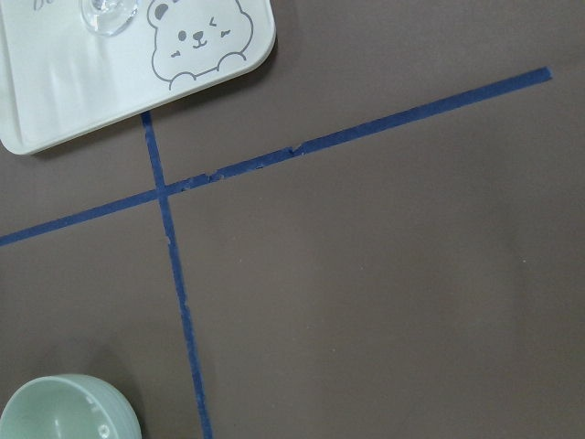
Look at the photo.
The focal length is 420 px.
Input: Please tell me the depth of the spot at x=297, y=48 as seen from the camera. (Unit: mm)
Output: 352 mm from the camera.
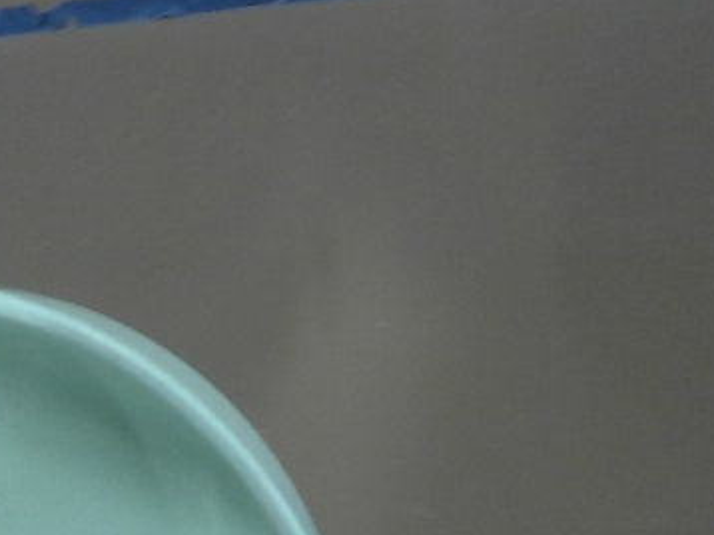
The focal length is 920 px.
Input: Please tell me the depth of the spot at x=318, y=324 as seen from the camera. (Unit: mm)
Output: 288 mm from the camera.
